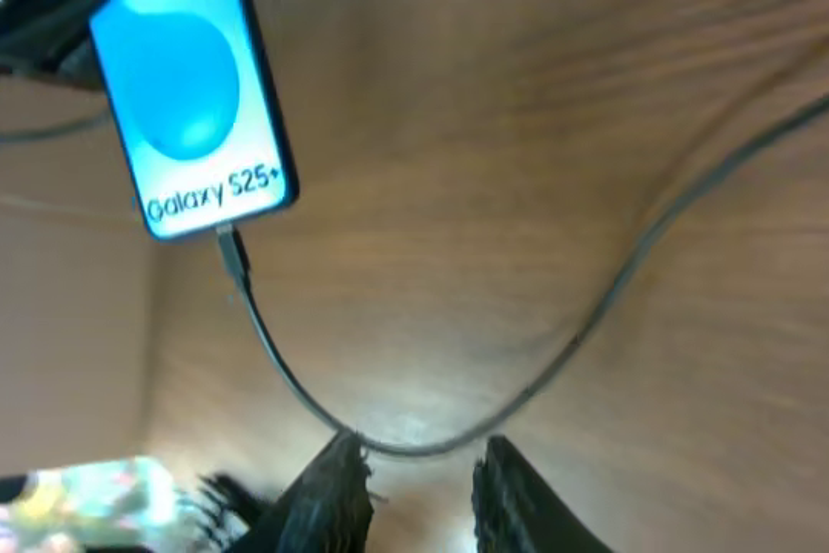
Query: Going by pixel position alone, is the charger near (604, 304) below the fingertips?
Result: no
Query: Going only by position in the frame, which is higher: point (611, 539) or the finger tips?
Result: the finger tips
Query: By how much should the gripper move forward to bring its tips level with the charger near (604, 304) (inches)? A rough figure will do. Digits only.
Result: 6
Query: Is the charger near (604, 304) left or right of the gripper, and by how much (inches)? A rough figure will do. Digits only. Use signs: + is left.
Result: -3
